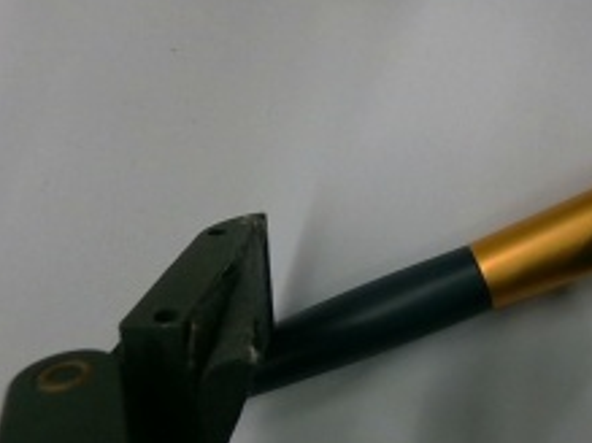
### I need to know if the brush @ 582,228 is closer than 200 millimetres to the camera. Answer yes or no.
Yes.

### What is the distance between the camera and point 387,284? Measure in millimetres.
108 millimetres.

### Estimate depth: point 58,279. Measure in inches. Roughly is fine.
5 inches.

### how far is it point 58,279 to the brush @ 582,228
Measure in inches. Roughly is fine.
4 inches.

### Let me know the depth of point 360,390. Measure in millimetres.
115 millimetres.

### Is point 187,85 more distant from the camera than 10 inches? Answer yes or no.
No.

